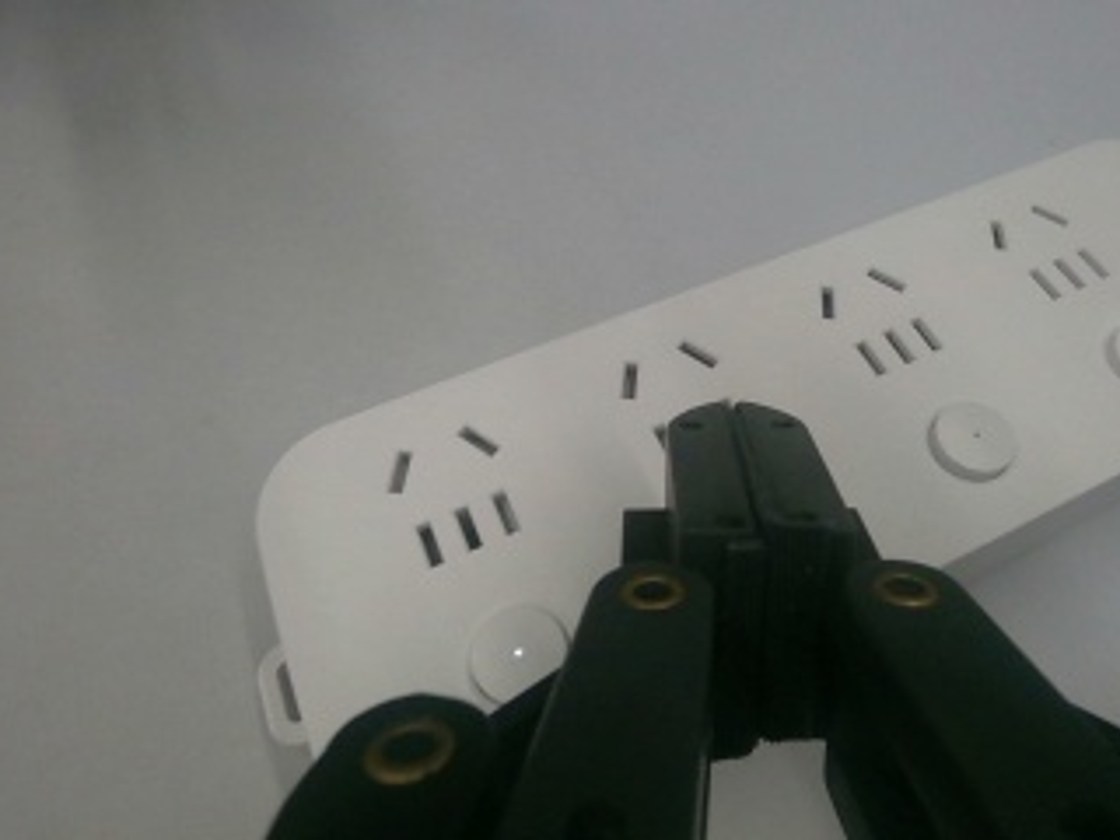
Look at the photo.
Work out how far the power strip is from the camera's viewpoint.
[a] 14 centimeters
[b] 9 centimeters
a
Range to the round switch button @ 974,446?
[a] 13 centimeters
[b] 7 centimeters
a
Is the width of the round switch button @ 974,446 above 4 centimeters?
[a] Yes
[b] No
b
